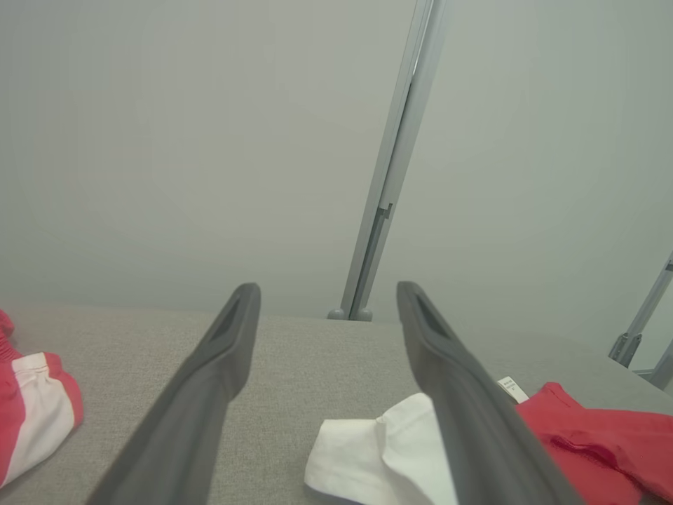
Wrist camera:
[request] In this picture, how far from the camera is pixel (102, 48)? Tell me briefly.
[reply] The z-distance from the camera to pixel (102, 48) is 20.3 inches.
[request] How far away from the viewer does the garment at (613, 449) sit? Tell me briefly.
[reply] Relative to the camera, the garment at (613, 449) sits at a depth of 10.7 inches.
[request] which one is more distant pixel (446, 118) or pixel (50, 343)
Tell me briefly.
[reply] Of pixel (446, 118) and pixel (50, 343), the one with the larger depth is pixel (446, 118).
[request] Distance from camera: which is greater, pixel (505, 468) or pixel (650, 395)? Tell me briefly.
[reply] Of pixel (505, 468) and pixel (650, 395), the one farther from the camera is pixel (650, 395).
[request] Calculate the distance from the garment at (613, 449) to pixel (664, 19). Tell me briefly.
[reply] The segment joining the garment at (613, 449) and pixel (664, 19) has a length of 38.4 inches.
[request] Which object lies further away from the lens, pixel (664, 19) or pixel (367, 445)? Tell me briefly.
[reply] Depth comparison of pixel (664, 19) and pixel (367, 445): the farther is pixel (664, 19).
